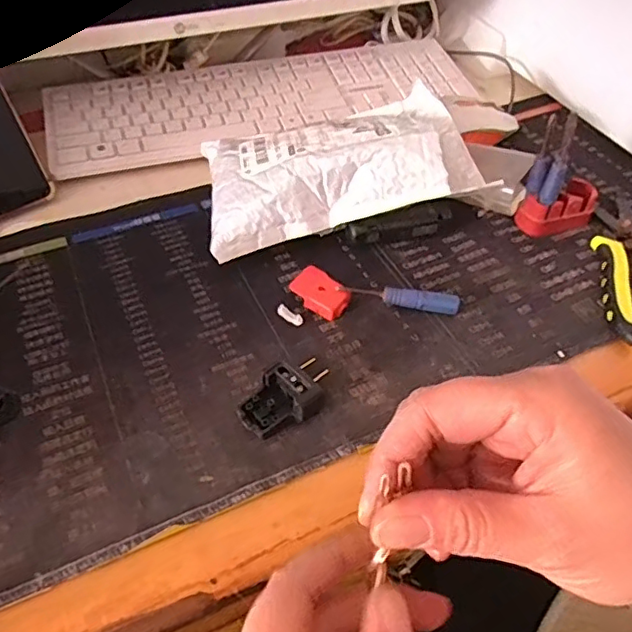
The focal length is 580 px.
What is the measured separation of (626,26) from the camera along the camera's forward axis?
1.755 ft

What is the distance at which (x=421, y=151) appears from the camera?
17.27 inches

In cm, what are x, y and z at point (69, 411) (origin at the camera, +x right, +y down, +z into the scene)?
(-15.4, 6.0, 36.2)

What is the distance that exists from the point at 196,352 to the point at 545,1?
509mm

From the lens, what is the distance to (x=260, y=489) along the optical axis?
0.329 metres

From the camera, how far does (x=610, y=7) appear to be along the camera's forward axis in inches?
21.40

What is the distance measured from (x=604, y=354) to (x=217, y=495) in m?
0.272

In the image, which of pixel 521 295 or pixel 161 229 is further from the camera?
pixel 161 229

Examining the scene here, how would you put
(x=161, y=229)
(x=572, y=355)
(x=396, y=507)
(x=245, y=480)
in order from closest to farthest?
(x=396, y=507) < (x=245, y=480) < (x=572, y=355) < (x=161, y=229)

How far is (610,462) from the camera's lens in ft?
0.601

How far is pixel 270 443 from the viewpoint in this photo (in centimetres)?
34.8

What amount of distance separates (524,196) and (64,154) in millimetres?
400

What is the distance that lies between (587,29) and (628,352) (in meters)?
0.353

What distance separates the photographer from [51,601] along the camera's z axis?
289mm

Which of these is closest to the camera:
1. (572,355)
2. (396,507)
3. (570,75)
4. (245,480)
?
(396,507)

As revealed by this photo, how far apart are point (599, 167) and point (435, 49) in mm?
231

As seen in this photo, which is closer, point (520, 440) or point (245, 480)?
point (520, 440)

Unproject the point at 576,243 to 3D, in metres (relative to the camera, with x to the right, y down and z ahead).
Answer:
(0.210, -0.058, 0.466)

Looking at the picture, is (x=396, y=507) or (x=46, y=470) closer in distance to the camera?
(x=396, y=507)

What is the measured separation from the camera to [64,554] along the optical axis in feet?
0.999

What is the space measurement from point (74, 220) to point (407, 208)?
10.87 inches

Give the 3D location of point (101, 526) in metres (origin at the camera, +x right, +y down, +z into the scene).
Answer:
(-0.116, 0.114, 0.314)

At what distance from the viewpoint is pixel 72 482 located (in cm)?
33.1
